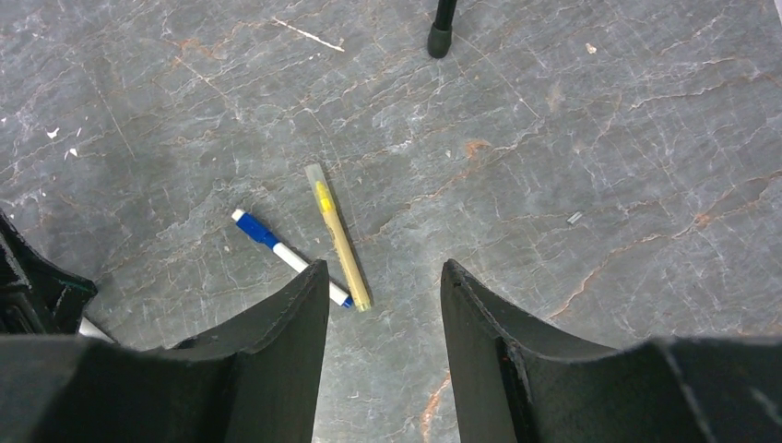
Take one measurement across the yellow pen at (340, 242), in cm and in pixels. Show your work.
Physical span ≈ 11.7 cm
Endpoints: (311, 165), (365, 309)
Span in pixels = √((365 − 311)² + (309 − 165)²) = 154 px
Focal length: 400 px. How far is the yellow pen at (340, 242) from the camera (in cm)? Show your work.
Depth = focal length × physical span / span in pixels = 400 × 11.7 / 154 = 30.4 cm
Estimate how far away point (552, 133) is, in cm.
31.2
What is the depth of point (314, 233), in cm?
31.3
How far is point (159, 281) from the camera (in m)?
0.315
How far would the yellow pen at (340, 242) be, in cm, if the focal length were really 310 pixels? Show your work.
Depth = focal length × physical span / span in pixels = 310 × 11.7 / 154 = 23.6 cm
